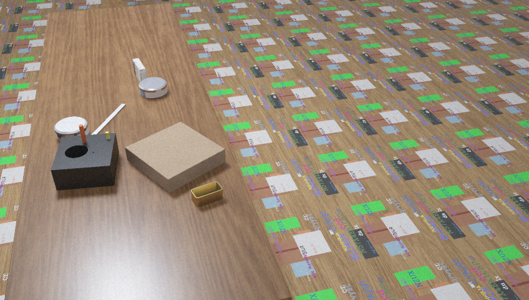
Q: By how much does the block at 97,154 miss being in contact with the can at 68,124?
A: 6 centimeters.
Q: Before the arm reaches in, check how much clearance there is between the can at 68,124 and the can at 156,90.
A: 21 centimeters.
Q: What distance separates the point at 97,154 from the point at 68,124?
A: 21 centimeters.
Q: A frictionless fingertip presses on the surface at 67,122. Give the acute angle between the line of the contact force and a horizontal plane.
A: 90°.
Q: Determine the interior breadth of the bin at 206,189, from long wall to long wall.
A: 3 centimeters.
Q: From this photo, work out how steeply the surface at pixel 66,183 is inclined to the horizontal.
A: 90°.
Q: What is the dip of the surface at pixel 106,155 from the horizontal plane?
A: 0°.
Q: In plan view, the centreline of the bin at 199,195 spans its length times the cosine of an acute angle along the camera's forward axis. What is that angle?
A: 60°.
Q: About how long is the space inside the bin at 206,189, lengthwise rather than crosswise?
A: 6 centimeters.
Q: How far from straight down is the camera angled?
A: 55°.
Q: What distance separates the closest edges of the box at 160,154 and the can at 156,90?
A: 22 centimeters.
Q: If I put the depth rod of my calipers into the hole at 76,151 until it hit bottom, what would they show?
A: 3 centimeters.
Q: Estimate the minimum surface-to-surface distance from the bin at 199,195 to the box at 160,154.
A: 5 centimeters.
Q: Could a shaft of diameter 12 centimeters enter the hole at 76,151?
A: Nope.
